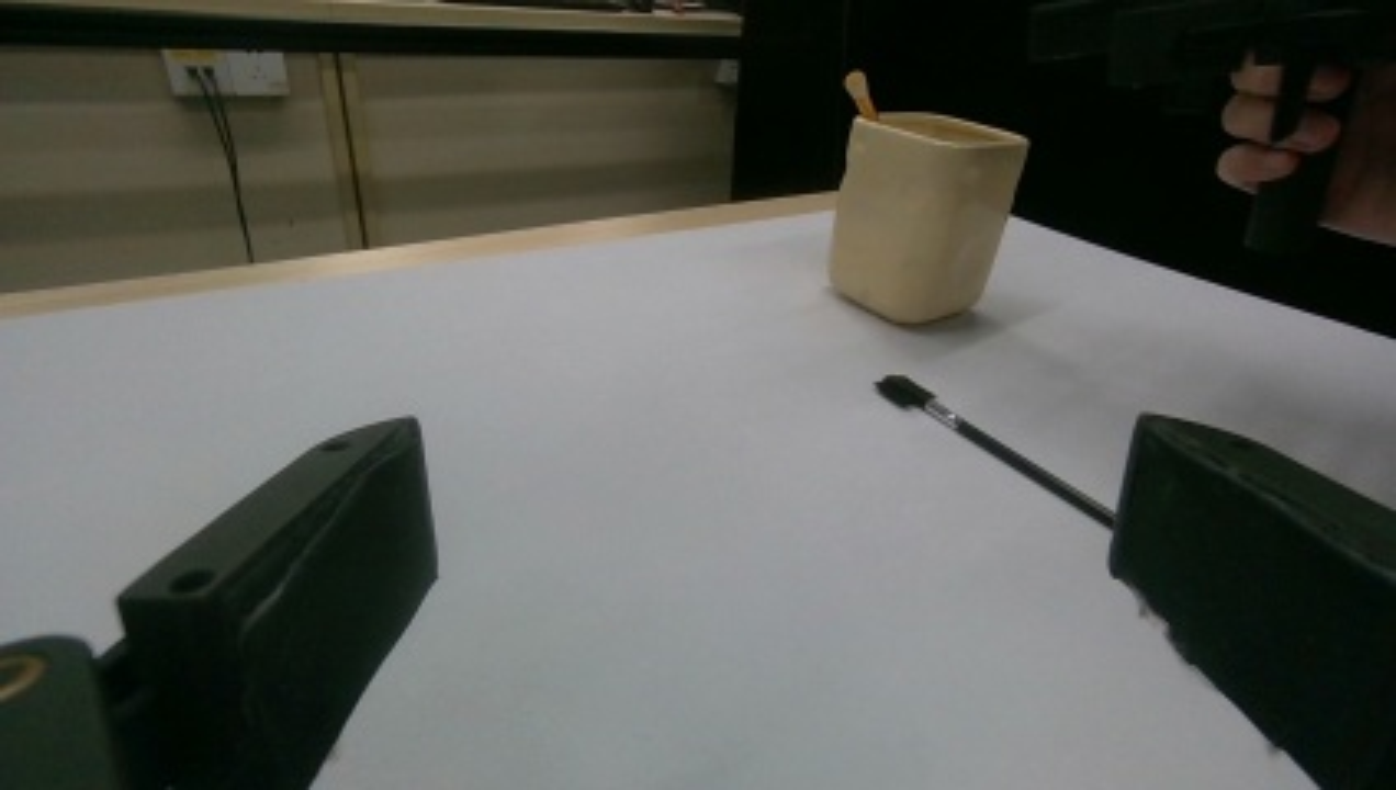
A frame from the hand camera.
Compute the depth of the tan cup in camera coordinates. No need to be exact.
39 centimetres.
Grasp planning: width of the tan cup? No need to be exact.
10 centimetres.
